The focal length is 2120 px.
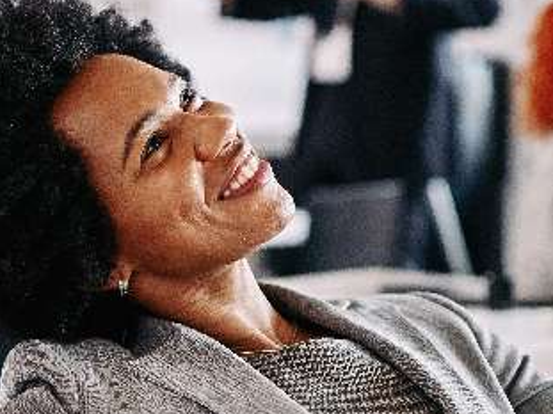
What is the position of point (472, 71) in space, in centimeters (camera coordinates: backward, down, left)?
(-558, -35, -51)

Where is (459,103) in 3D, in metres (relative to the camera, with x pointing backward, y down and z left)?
(-5.48, -0.26, -0.47)

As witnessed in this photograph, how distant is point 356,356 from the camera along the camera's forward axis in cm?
176

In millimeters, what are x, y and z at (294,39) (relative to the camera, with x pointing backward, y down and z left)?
(-7521, -590, -62)

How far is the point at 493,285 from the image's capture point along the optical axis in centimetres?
327

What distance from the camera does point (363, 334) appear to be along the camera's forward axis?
176 centimetres

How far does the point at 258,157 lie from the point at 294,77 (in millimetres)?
5766

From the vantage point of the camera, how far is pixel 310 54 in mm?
5389

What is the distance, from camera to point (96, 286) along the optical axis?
69.5 inches

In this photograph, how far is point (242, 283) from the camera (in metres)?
1.81

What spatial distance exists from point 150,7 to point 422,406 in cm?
557

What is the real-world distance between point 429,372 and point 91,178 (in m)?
0.32

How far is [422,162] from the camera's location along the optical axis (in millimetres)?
5317

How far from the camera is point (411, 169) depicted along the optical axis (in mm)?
5311

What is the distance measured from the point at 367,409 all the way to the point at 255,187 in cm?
21

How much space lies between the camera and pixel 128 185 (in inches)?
69.4

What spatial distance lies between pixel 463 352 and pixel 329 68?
347cm

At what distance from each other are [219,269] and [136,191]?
98mm
